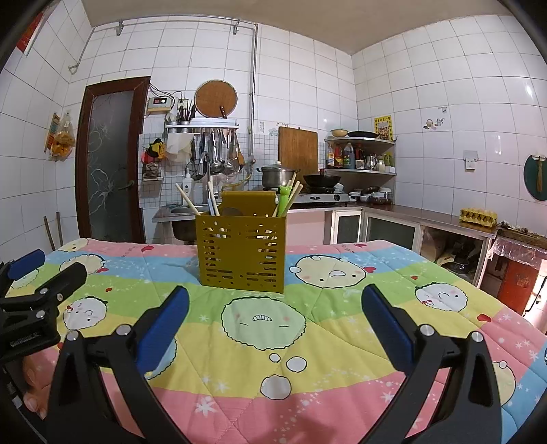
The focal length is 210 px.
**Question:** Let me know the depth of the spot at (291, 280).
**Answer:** 383 millimeters, roughly.

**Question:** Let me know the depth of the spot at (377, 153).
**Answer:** 1919 millimeters, roughly.

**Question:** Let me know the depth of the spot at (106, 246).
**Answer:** 484 millimeters, roughly.

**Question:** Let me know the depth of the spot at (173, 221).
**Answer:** 1174 millimeters, roughly.

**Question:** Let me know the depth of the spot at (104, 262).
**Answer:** 390 millimeters, roughly.

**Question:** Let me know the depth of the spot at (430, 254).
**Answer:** 1139 millimeters, roughly.

